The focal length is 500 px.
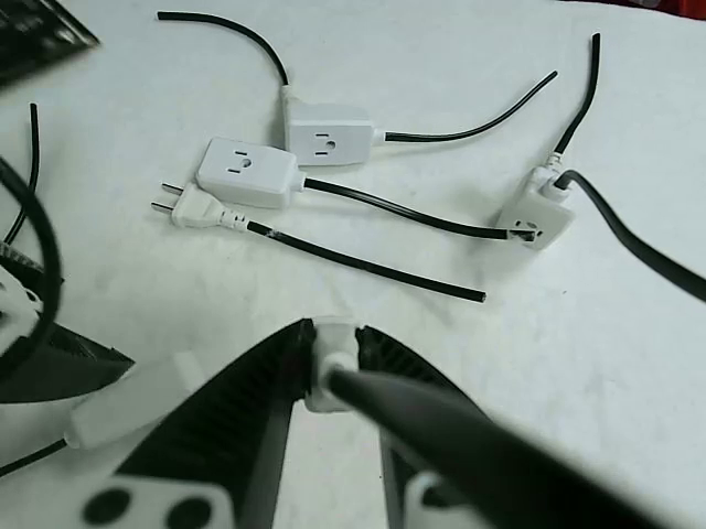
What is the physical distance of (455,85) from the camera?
0.332 metres

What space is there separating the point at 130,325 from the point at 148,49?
194mm

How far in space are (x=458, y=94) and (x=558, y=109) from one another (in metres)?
0.066

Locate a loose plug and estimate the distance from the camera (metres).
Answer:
(193, 203), 0.263 metres

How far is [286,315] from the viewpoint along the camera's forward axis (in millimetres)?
253

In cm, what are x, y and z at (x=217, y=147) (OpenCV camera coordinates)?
(-6.9, -6.0, 27.1)

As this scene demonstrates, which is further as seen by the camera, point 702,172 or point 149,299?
point 702,172

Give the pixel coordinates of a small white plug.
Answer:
(332, 351)

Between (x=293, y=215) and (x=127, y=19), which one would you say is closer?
(x=293, y=215)

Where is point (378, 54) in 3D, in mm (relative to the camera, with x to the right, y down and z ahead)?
(22, -138, 341)

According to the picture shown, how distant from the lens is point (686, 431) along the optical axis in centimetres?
23.7

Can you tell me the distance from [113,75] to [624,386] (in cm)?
34.6

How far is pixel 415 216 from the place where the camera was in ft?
0.919

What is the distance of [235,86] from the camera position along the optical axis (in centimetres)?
32.2

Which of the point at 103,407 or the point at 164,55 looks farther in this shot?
the point at 164,55

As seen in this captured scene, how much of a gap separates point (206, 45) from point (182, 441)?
311mm

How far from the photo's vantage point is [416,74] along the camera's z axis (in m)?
0.334

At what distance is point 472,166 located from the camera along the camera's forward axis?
0.302 meters

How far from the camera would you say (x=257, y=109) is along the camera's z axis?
313 mm
